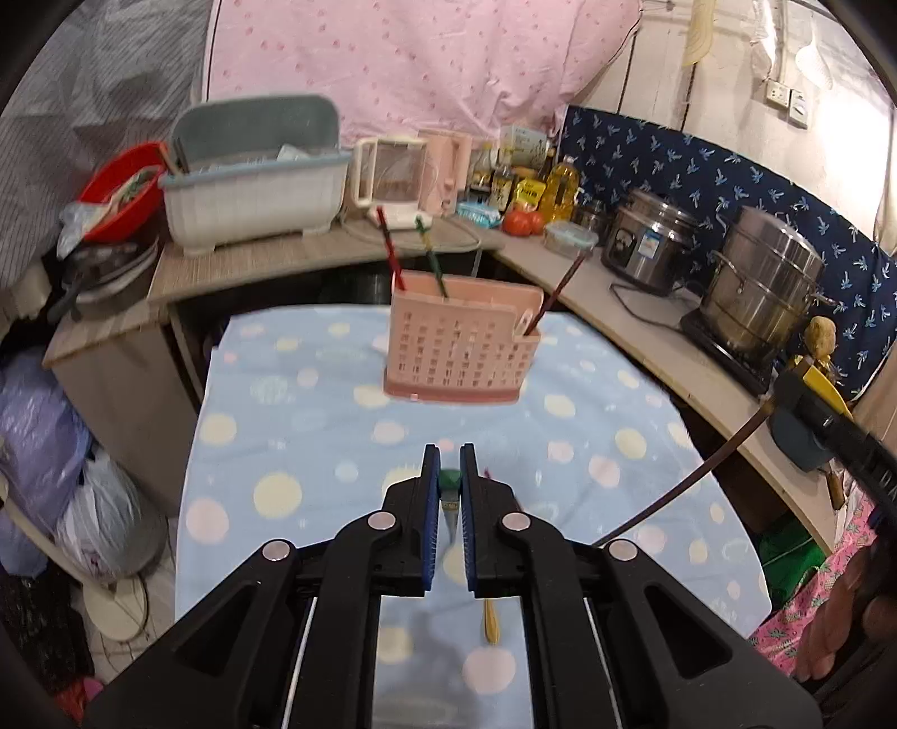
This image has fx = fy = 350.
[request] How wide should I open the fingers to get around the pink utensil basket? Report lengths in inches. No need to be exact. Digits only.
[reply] 7
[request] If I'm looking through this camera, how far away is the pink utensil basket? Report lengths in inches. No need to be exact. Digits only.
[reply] 16
